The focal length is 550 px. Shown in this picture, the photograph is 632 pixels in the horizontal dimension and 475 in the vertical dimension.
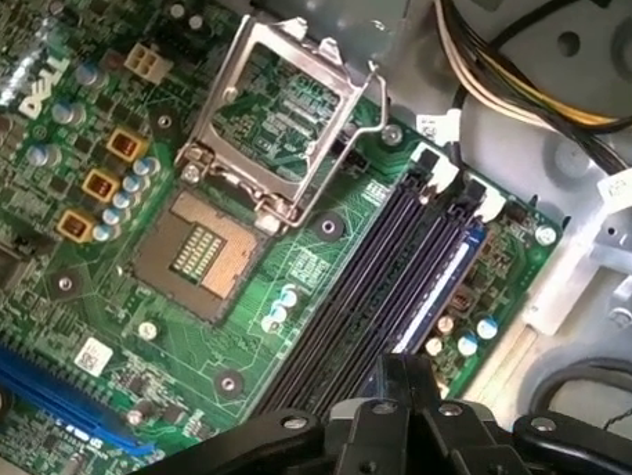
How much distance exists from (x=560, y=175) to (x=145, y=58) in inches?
6.58

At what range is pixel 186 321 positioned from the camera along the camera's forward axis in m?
0.223

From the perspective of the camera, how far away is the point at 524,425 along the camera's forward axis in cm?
10.8

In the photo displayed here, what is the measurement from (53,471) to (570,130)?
0.248 m

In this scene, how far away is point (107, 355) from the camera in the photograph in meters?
0.227

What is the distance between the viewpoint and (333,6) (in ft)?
0.489

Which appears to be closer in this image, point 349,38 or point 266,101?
point 349,38

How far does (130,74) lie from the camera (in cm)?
21.3

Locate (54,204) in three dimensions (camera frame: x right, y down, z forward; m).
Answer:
(-0.101, -0.013, 0.222)

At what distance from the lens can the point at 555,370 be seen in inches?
9.01

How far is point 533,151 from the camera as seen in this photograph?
21.6 cm

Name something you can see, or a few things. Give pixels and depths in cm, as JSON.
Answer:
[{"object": "open processor socket", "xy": [275, 112], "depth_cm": 21.1}, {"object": "ram", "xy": [437, 291], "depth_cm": 18.7}]

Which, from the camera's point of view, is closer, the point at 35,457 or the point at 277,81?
the point at 277,81

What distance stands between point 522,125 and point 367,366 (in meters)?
0.115

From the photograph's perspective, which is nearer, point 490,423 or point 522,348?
point 490,423

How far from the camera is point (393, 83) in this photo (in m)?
0.218

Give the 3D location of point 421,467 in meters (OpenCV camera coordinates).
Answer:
(0.023, 0.050, 0.118)

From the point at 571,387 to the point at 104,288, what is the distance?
20.0 cm
